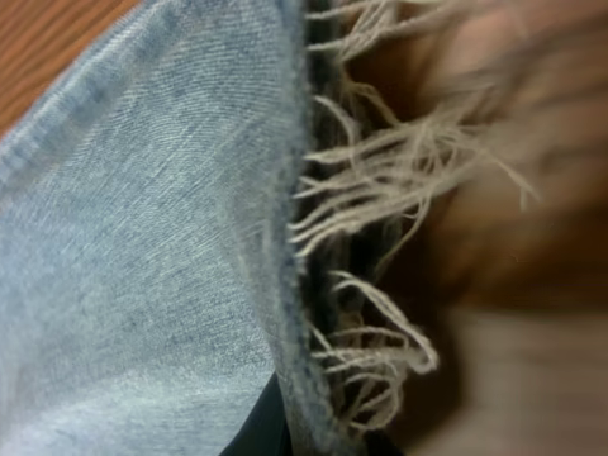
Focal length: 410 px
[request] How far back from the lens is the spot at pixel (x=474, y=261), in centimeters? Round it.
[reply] 9 centimeters.
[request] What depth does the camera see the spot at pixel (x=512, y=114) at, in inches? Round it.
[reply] 3 inches.
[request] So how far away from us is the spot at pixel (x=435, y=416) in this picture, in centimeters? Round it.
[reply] 11 centimeters.
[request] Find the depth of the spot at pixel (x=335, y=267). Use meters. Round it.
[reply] 0.10 meters.
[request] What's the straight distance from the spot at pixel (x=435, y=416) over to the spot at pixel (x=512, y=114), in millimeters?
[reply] 77 millimeters.
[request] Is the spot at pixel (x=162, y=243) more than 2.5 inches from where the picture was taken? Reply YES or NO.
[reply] YES.
